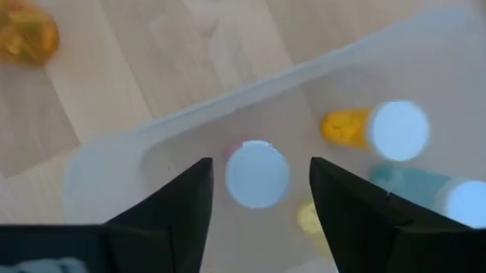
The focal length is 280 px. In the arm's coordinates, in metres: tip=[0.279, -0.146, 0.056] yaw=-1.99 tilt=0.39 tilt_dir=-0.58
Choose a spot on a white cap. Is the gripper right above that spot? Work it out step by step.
White cap: pixel (256, 169)
Where the gripper would land: (260, 166)
Offset right in the image ≈ -0.002 m
Offset up in the image ≈ -0.001 m
Image right, in the arm's axes = (cos(yaw), sin(yaw)) = (cos(-1.99), sin(-1.99)) = (-0.407, -0.913)
Image up, in the arm's axes = (-sin(yaw), cos(yaw)) = (0.913, -0.407)
Move = offset right * image right + offset up * image up = -0.002 * (-0.407, -0.913) + (-0.001) * (0.913, -0.407) = (0.000, 0.002) m
Goal = tip + move = (0.279, -0.146) + (0.000, 0.002) = (0.279, -0.144) m
Distance to move = sqrt(0.000^2 + 0.002^2) = 0.002 m
Lined up (within 0.02 m)? 0.002 < 0.02, so yes
